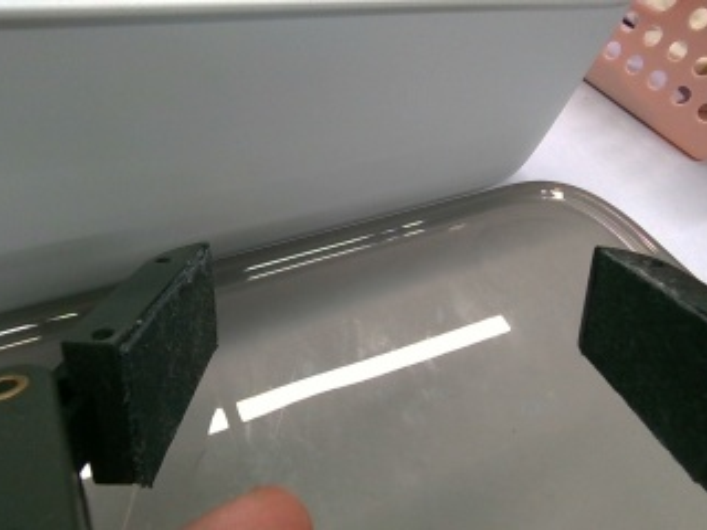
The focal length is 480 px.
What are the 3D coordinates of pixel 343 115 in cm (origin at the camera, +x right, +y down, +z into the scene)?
(-0.3, -3.7, 11.8)

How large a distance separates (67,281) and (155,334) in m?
0.062

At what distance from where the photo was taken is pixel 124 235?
0.115m

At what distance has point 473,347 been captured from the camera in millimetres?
144

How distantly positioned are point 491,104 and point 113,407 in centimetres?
12.9

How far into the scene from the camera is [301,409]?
0.123 meters

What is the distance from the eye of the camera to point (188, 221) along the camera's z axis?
4.82 inches

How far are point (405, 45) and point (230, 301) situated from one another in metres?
0.082

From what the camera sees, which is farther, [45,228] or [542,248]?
[542,248]

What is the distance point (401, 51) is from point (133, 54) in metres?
0.058

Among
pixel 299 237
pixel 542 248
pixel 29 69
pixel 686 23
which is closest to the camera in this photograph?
pixel 29 69

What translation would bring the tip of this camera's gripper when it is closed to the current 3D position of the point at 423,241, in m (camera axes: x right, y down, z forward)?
(0.015, -0.015, 0.052)

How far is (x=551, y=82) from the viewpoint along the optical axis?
153mm

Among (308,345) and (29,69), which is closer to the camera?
(29,69)

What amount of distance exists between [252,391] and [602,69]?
264 mm

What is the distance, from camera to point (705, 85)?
0.231 meters

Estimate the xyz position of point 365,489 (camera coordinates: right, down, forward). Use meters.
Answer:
(0.003, 0.053, 0.114)

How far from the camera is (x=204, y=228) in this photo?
0.418 feet

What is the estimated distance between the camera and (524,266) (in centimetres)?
16.9

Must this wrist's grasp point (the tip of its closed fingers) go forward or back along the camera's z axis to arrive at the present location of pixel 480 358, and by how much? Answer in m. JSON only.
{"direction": "forward", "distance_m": 0.029}

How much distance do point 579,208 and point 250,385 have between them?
0.149 m

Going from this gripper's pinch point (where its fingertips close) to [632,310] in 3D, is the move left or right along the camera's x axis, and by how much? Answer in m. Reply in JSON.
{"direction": "right", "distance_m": 0.035}

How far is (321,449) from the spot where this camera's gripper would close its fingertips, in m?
0.042

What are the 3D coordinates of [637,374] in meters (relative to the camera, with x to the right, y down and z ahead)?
(0.045, 0.018, 0.076)

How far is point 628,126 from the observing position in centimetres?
25.6

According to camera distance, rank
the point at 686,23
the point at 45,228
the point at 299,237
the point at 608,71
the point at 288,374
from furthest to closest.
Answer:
the point at 608,71, the point at 686,23, the point at 299,237, the point at 288,374, the point at 45,228

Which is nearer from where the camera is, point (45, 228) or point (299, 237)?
point (45, 228)
